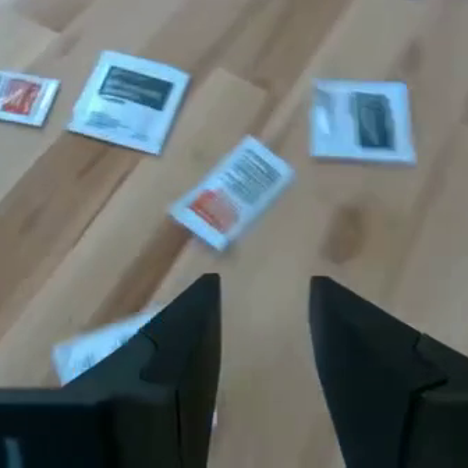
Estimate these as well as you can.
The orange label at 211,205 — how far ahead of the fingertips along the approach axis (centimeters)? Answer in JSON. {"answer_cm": 12.3}
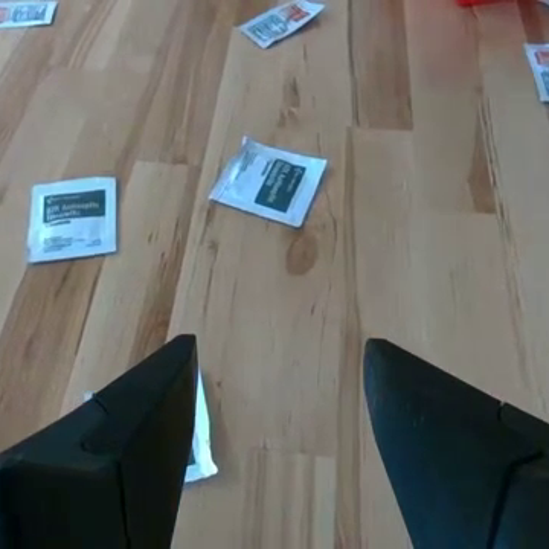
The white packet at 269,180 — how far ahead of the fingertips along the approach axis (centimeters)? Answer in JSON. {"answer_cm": 21.0}
